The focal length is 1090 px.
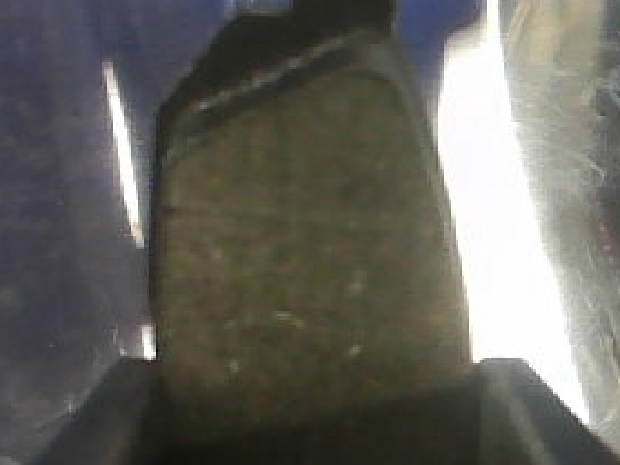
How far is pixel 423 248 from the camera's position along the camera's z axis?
0.352ft

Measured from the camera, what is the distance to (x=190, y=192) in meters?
0.107

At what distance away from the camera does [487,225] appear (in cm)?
41.3

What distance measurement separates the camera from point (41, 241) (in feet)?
1.208

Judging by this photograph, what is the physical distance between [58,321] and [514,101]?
221 millimetres

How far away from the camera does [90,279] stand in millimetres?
361

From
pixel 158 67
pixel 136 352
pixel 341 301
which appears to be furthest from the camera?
pixel 158 67

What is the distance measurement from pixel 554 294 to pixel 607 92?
13.1 cm

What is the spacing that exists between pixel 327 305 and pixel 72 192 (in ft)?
0.947

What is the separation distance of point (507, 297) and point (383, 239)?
29.1 cm

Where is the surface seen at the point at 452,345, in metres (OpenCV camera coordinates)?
(0.014, 0.011, 0.110)

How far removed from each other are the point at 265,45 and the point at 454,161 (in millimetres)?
334

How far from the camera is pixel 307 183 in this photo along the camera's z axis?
10.6 cm

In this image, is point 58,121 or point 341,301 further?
point 58,121

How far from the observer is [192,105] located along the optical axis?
0.344 feet

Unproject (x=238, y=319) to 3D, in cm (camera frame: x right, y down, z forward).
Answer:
(-0.7, 0.9, 11.0)

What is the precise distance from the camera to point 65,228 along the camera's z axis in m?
0.374

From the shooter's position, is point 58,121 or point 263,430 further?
point 58,121

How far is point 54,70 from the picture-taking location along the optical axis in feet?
1.394

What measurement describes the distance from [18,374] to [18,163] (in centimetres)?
8.8

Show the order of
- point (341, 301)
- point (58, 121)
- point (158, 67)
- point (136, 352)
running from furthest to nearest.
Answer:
1. point (158, 67)
2. point (58, 121)
3. point (136, 352)
4. point (341, 301)

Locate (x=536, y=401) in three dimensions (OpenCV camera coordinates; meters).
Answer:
(0.022, 0.016, 0.107)
